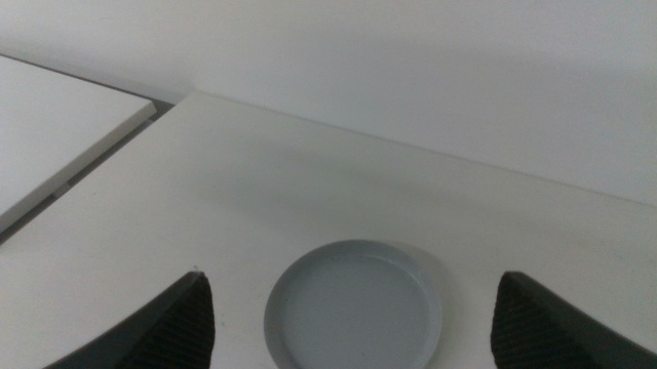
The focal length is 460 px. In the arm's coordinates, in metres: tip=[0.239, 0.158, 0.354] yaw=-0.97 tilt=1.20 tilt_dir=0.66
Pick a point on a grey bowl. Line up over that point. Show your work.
Grey bowl: at (354, 312)
Going straight down, the gripper lands: below the picture
Gap right in the picture ≈ -0.027 m
Gap up in the picture ≈ 0.219 m
Picture right, in the arm's axes = (cos(yaw), sin(yaw)) = (cos(-0.97), sin(-0.97)) = (0.565, -0.825)
Picture up, in the arm's axes = (-sin(yaw), cos(yaw)) = (0.825, 0.565)
Move = gap right × picture right + gap up × picture up = -0.027 × (0.565, -0.825) + 0.219 × (0.825, 0.565) = (0.165, 0.146) m
Target = tip + move = (0.239, 0.158) + (0.165, 0.146) = (0.404, 0.304) m
Distance to move = √(0.165² + 0.146²) = 0.220 m
Lined up to begin with (within 0.02 m)? 0.220 ≥ 0.02, so no
